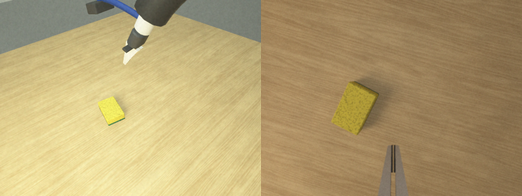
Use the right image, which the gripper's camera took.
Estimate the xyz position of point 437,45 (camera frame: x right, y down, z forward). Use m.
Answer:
(0.082, -0.094, 0.248)

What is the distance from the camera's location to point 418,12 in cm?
24.2

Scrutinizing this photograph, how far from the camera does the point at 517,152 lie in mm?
266

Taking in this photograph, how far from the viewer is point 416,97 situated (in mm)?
266

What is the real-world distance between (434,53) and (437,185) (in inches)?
10.42

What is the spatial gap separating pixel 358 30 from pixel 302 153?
282 mm

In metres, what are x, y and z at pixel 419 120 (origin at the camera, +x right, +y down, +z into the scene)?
(0.056, 0.044, 0.273)

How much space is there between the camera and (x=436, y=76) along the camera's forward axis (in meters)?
0.257

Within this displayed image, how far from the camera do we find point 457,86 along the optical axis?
256mm

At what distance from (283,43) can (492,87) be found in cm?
40.0

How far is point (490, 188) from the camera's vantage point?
28.2cm

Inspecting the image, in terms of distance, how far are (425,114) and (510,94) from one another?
156 mm

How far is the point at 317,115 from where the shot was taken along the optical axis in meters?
0.290

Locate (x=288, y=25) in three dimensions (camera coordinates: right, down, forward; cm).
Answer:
(-19.3, -13.7, 26.6)

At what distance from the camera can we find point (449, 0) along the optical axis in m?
0.235

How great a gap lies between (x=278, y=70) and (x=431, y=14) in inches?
12.14

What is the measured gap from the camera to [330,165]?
0.306 meters
